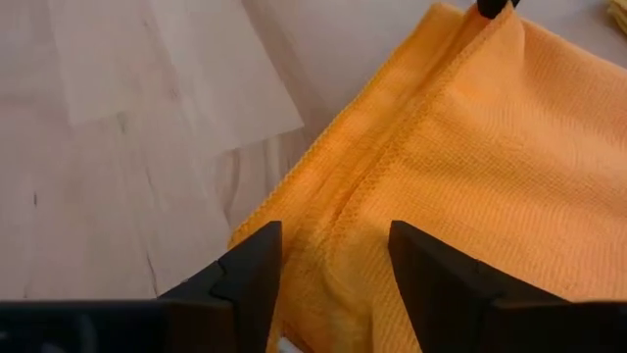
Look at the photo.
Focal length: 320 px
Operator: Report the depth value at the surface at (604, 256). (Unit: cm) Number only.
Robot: 11.4
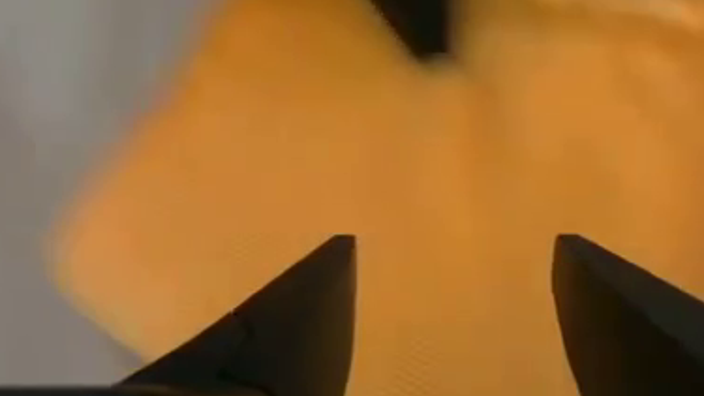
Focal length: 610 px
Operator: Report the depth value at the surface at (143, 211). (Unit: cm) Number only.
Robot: 19.8
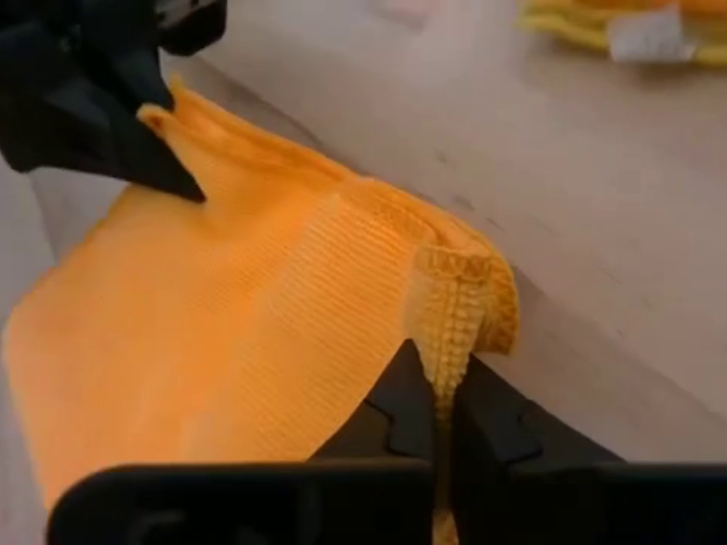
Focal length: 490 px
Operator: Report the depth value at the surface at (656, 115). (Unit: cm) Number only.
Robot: 14.6
